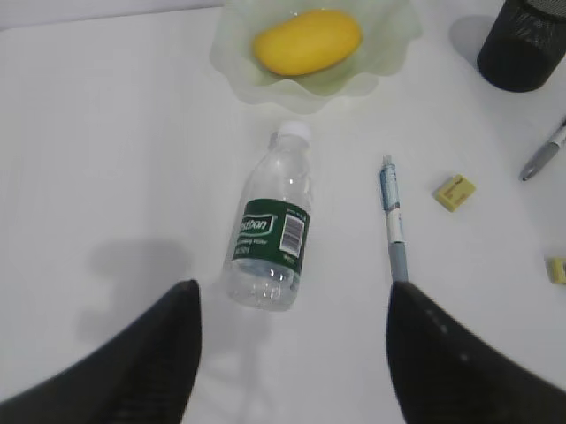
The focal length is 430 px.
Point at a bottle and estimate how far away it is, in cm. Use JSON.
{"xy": [262, 274], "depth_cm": 33.5}
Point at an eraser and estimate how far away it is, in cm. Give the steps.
Position in the image: (458, 189)
Edge pixels: (441, 204), (466, 180)
Span in pixels = √((466 − 441)² + (204 − 180)²) = 35 px
Real span ≈ 3.3 cm
Distance = focal length × real span ÷ span in pixels = 430 × 3.3 ÷ 35 = 40.5 cm
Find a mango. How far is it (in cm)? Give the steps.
Position in the image: (309, 43)
Edge pixels: (261, 64), (356, 22)
Span in pixels = √((356 − 261)² + (64 − 22)²) = 104 px
Real span ≈ 11.0 cm
Distance = focal length × real span ÷ span in pixels = 430 × 11.0 ÷ 104 = 45.5 cm
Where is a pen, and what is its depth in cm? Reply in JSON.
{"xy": [387, 176], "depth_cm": 41.9}
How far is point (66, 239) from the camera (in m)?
0.403
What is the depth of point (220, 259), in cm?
39.1
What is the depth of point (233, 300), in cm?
37.2
